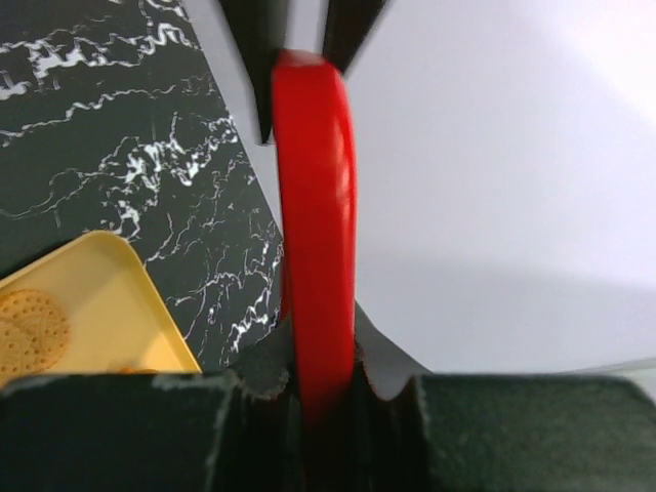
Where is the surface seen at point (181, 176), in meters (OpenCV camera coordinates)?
(-0.165, -0.081, 0.441)

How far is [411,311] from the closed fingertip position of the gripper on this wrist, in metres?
0.622

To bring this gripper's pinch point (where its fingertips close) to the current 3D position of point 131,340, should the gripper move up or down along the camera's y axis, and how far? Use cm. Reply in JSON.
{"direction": "down", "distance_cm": 5.0}

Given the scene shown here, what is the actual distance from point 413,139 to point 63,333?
0.508 m

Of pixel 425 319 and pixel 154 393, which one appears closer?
pixel 154 393

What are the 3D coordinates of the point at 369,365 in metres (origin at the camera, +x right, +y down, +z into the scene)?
(0.008, 0.024, 0.083)

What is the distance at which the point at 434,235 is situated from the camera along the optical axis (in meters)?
0.670

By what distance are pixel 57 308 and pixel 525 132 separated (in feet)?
1.954

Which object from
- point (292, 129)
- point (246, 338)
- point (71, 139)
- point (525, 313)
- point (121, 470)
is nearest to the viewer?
point (121, 470)

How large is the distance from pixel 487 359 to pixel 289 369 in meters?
0.786

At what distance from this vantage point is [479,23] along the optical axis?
52.1cm

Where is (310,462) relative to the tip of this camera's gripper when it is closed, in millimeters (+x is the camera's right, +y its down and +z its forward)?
(-3, 27, -63)

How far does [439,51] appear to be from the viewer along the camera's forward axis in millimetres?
543

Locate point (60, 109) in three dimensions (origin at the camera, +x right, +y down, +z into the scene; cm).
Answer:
(-20.6, -10.7, 30.2)

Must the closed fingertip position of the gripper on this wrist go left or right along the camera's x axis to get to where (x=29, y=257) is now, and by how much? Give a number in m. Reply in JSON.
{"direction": "left", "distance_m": 0.188}

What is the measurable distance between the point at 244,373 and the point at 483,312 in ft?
2.364

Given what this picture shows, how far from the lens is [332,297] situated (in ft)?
0.248

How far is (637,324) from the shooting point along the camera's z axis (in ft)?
2.333

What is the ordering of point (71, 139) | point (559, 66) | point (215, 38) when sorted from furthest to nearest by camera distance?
point (215, 38) > point (559, 66) > point (71, 139)

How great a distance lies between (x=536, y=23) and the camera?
0.514 m

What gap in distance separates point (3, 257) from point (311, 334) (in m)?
0.245

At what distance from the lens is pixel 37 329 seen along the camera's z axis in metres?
0.228

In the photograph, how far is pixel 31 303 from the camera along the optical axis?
229 mm

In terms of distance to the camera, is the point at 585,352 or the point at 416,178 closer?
the point at 416,178

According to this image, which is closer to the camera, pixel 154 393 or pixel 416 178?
pixel 154 393

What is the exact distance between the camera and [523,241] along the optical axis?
25.86 inches

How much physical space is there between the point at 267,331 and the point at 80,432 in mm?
532
